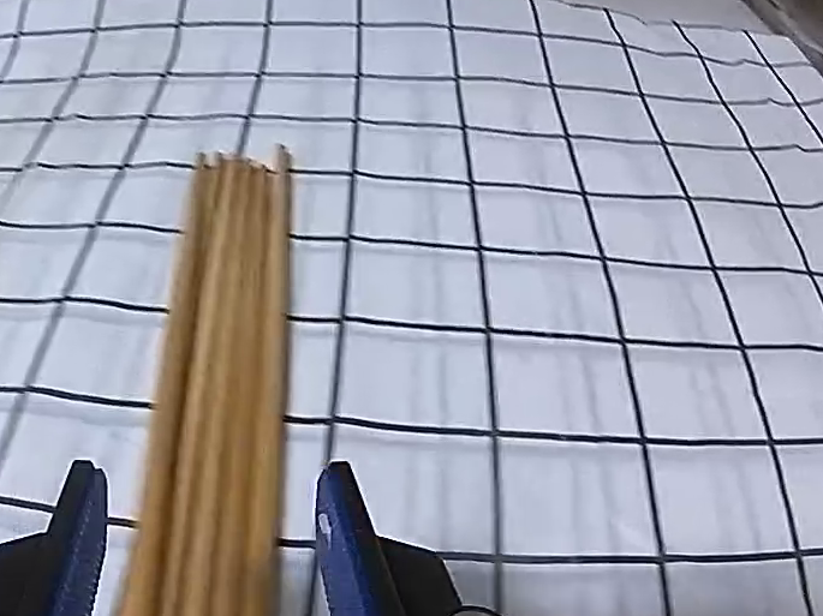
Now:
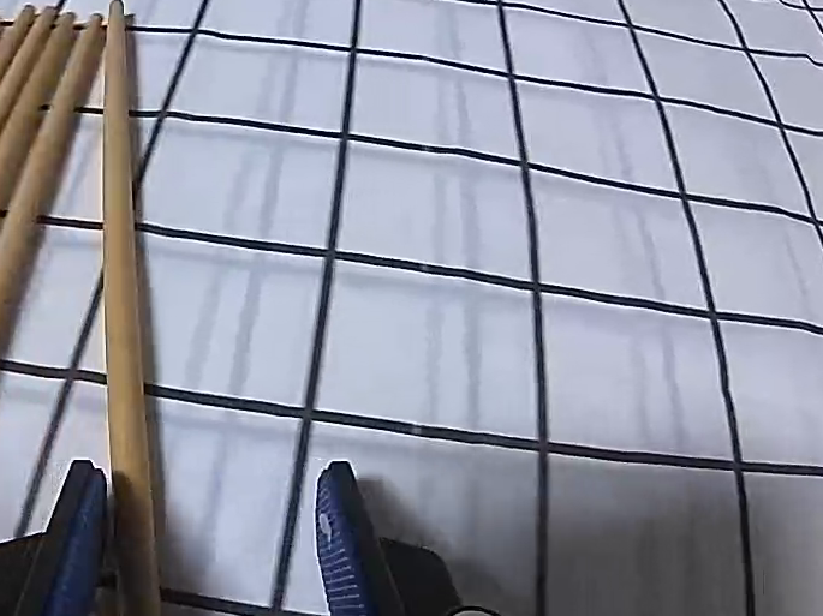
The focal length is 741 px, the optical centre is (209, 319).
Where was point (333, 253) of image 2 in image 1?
[490, 330]
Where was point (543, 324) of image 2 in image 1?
[631, 360]
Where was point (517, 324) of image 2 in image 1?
[615, 366]
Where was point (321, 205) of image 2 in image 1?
[475, 299]
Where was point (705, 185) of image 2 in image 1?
[729, 258]
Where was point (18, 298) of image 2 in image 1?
[287, 377]
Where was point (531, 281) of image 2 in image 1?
[619, 338]
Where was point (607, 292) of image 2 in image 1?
[669, 339]
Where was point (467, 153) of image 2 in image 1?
[563, 253]
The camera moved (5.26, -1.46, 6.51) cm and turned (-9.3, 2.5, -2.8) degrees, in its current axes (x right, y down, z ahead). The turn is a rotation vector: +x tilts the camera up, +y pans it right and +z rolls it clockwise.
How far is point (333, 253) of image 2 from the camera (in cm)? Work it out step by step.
Match in image 1: (490, 330)
Lens distortion: too large to triangulate
Depth by eye ≈ 16.0 cm
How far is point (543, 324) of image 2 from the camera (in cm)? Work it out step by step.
Match in image 1: (631, 360)
Lens distortion: too large to triangulate
Depth by eye ≈ 14.8 cm
